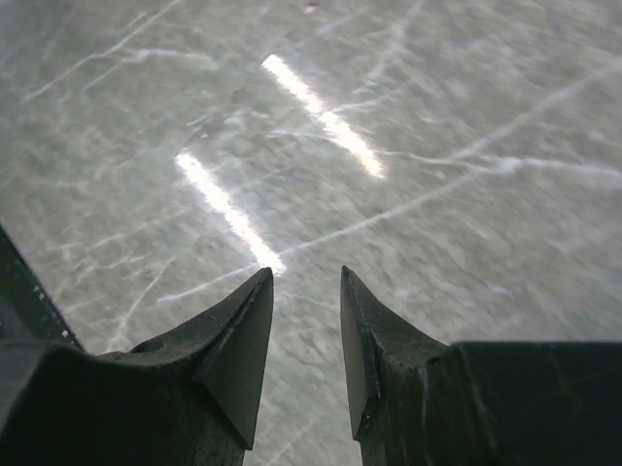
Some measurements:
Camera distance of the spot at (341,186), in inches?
13.7 in
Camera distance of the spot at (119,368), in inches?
1.7 in
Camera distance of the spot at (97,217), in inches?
16.2 in
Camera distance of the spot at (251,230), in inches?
14.4 in
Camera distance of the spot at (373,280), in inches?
13.3 in
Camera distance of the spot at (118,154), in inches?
16.1 in
